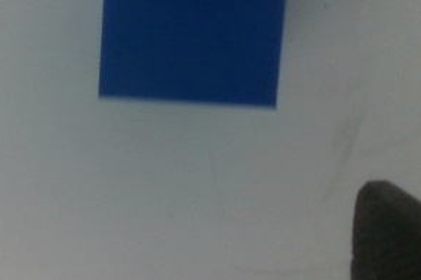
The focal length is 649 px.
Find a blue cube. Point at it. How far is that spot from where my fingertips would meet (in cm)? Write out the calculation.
Where the fingertips would meet: at (169, 234), depth ≈ 11.9 cm
Blue cube: at (193, 6), depth ≈ 17.0 cm
Forward = object depth - fingertip depth = 17.0 - 11.9 = 5.1 cm
Right of the fingertips ≈ 0.8 cm
Down from the fingertips ≈ -4.7 cm
Distance = √(forward² + right² + down²) = √(5.1² + 0.8² + (-4.7)²) = 7.0 cm
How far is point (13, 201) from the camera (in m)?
0.230
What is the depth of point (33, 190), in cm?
23.0
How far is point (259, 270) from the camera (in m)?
0.235
